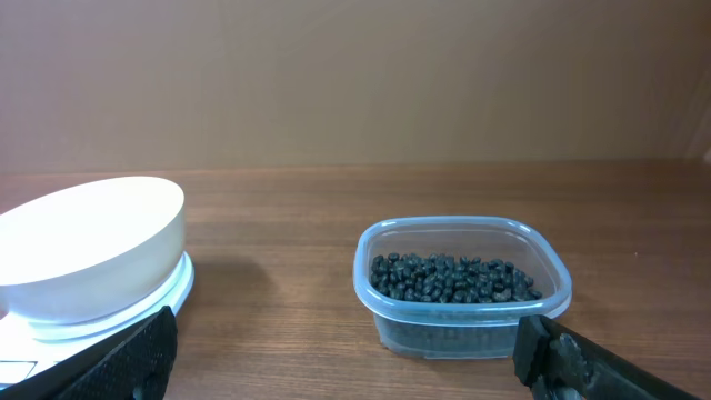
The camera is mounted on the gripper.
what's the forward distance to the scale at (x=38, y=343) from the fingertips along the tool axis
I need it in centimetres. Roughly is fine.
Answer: about 14 cm
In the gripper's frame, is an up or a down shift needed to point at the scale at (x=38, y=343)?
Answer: down
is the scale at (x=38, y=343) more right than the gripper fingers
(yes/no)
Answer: no
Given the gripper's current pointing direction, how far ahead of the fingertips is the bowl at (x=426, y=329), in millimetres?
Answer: about 128 mm
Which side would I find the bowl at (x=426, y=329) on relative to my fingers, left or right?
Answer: right
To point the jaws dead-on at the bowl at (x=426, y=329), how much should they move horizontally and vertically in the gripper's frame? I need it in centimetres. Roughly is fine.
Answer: right 5 cm and down 12 cm
